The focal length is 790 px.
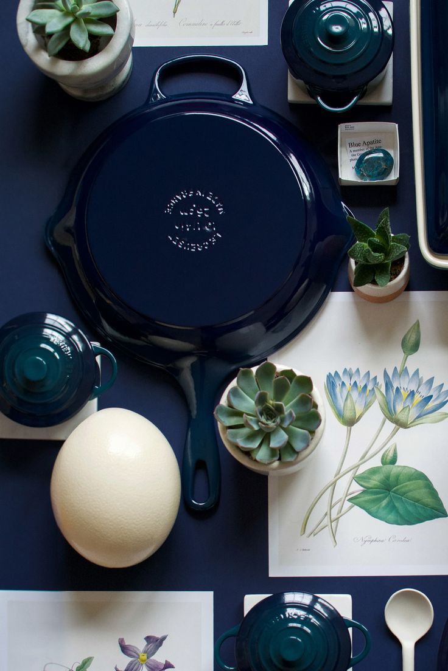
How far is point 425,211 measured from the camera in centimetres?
100

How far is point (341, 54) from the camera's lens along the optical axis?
1.01m

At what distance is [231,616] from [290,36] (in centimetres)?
76

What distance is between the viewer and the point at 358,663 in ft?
3.28

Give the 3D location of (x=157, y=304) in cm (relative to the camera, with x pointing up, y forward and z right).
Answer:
(4, 104, -9)

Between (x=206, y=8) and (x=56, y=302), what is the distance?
0.47m

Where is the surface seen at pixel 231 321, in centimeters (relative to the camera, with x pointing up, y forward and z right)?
(2, 104, 1)

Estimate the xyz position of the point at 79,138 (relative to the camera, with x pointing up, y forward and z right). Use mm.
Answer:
(277, 1111, -204)

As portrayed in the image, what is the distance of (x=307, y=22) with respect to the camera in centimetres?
102

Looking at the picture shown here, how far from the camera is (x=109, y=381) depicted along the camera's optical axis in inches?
40.1

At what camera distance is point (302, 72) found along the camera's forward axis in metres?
1.03

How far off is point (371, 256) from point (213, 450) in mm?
322

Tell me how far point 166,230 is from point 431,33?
1.37 ft

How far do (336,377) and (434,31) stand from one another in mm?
454

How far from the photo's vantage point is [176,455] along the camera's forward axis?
41.5 inches

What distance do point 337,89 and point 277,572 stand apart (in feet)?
2.09

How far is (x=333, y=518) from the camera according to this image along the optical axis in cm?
103

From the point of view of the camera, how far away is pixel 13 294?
1.09m
